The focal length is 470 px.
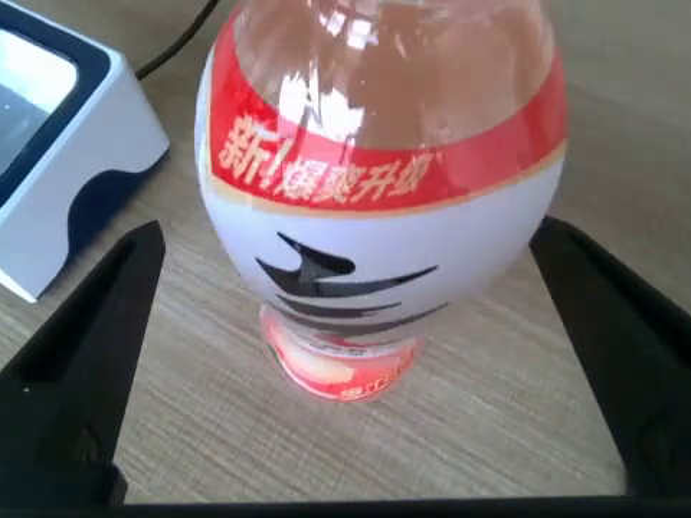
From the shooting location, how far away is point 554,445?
0.763 feet

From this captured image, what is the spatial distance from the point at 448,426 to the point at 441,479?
2.4cm

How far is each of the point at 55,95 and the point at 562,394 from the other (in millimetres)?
282

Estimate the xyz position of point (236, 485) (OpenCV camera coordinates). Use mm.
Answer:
(-51, 105, 216)

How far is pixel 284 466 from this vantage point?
222mm

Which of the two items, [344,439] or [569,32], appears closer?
[344,439]

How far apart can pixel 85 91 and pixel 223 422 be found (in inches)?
6.62

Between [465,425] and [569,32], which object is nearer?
[465,425]

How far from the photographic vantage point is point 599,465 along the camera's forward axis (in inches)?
9.08

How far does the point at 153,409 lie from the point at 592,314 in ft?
0.658

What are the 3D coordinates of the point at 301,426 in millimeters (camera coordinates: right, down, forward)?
(-22, 82, 230)

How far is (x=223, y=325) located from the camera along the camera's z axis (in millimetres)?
248

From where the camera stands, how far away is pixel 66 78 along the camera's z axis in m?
0.212

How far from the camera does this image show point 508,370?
24.8cm

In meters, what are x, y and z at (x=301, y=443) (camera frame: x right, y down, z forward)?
(-0.022, 0.089, 0.227)

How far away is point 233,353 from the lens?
0.797 ft

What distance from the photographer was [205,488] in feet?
0.703

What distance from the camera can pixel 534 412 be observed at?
239 mm

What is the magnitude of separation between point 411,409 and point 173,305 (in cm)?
13.4

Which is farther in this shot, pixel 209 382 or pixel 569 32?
pixel 569 32
